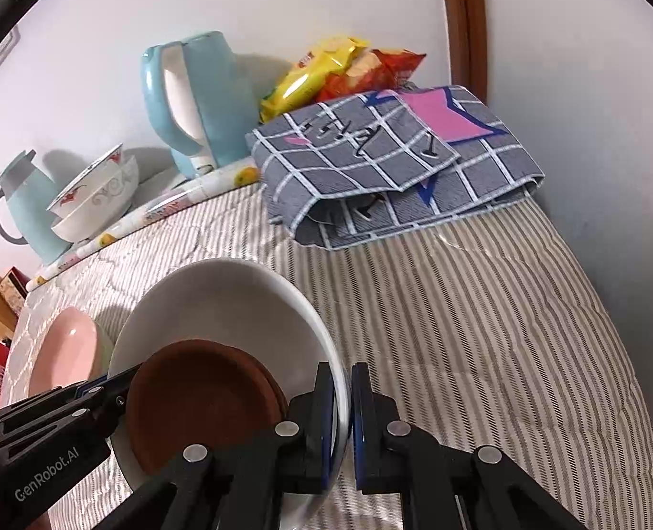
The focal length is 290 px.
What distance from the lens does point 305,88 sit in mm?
351

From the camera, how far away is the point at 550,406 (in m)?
0.131

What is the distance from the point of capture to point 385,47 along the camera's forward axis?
40.5 centimetres

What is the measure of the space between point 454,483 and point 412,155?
0.269 meters

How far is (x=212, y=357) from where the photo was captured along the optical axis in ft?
0.374

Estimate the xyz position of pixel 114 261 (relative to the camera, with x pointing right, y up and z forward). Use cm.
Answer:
(-30.0, 1.4, 33.8)

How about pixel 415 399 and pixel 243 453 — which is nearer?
pixel 243 453

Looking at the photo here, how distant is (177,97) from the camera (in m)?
0.287

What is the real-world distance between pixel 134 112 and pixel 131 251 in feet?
0.947

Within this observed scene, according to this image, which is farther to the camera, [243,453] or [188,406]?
[188,406]

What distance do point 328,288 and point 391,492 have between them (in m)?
0.174

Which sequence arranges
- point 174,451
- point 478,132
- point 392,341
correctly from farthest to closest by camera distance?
1. point 478,132
2. point 392,341
3. point 174,451

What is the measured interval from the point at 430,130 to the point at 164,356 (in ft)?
0.951

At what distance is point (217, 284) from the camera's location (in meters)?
0.131

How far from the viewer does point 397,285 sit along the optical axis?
0.712 ft

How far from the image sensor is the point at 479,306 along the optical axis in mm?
190

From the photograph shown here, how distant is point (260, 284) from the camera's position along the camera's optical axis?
0.397 ft

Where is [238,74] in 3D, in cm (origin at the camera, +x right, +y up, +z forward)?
(-12.2, 26.4, 33.0)

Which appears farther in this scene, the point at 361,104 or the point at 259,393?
the point at 361,104

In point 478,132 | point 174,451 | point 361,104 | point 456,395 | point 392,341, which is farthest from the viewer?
point 361,104

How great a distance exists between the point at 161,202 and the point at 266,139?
174 millimetres

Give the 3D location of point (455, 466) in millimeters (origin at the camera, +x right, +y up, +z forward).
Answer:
(34, -52, 58)

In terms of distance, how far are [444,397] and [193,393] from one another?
142 millimetres
